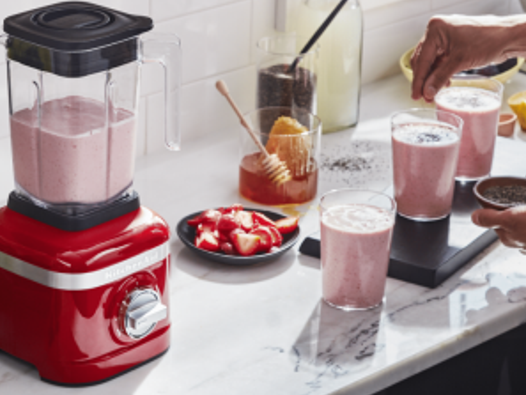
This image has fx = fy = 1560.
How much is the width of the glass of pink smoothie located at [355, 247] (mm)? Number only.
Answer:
72
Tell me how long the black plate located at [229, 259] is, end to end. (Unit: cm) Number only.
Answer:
14.0
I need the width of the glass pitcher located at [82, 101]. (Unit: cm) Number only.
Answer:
16.7
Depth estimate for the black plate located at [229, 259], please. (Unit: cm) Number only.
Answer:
178.2
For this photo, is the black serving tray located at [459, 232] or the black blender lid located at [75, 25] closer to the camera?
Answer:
black blender lid
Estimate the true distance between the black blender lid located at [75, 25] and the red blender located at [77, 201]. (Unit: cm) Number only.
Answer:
17.2
